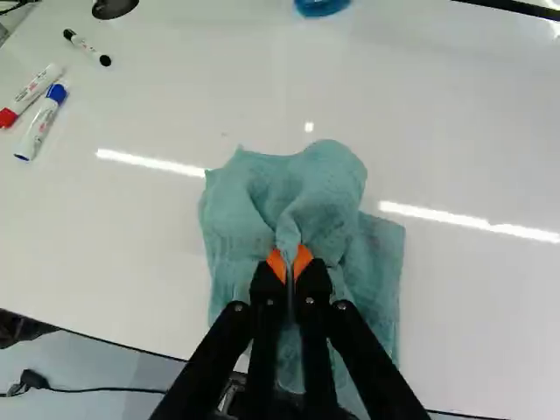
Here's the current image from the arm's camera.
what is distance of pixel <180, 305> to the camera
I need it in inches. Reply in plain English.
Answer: 8.1 inches, roughly.
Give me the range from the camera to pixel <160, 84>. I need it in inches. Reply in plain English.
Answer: Estimated at 11.8 inches.
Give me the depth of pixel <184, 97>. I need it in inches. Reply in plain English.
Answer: 11.4 inches from the camera.
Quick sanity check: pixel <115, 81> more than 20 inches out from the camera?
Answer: No
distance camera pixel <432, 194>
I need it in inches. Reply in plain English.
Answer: 9.4 inches or so.
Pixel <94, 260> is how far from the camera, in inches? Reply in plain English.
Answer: I'd say 8.8 inches.
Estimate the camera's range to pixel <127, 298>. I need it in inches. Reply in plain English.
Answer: About 8.3 inches from the camera.
